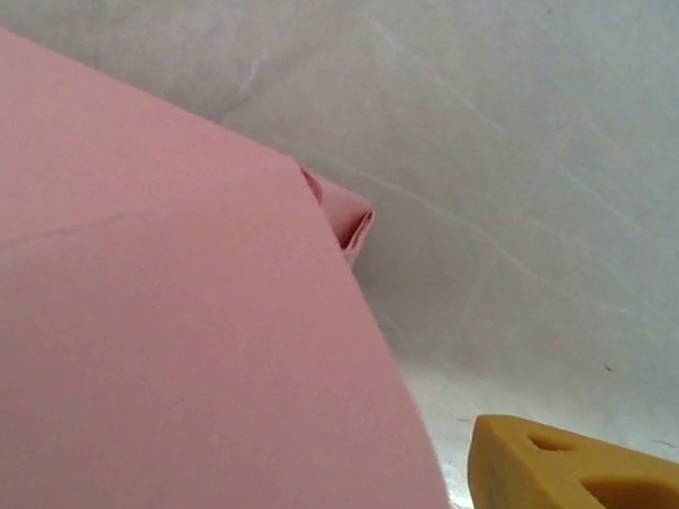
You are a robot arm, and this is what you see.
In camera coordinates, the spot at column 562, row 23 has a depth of 11 cm.
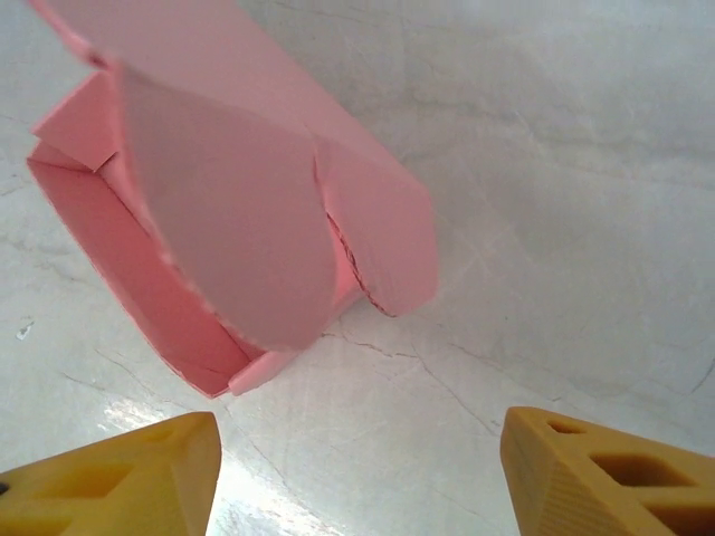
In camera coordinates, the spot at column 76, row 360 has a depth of 22 cm.
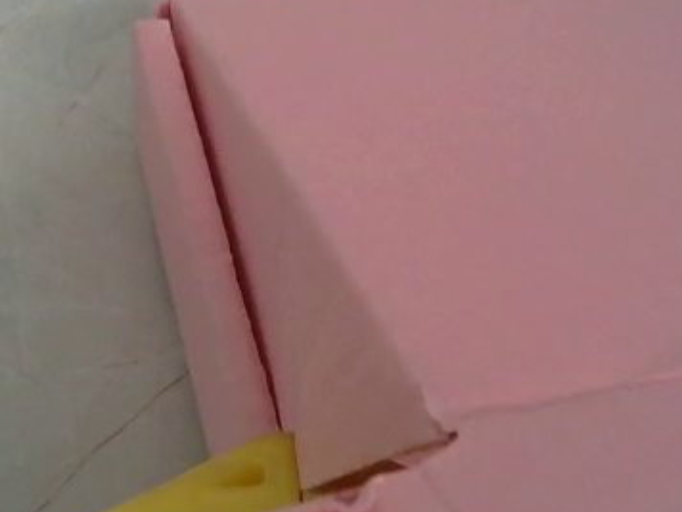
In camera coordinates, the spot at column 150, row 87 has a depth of 14 cm.
